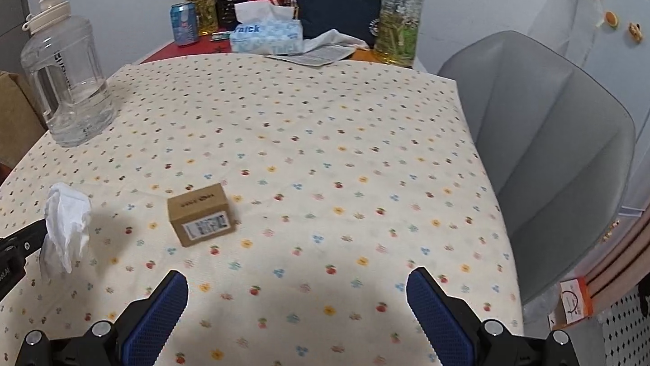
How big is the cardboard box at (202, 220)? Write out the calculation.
Physical size ≈ 3.9 cm
Edges: (192, 190), (208, 239)
Size in the image = sqrt((208 - 192)^2 + (239 - 190)^2) = 52 px
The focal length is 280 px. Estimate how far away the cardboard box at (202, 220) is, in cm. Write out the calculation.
Depth = focal length * physical size / size in the image = 280 * 3.9 / 52 = 21.0 cm
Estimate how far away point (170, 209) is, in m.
0.19
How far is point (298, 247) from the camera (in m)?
0.21
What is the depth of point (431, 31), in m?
0.75
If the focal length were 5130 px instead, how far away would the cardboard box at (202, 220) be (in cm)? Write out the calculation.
Depth = focal length * physical size / size in the image = 5130 * 3.9 / 52 = 384.8 cm
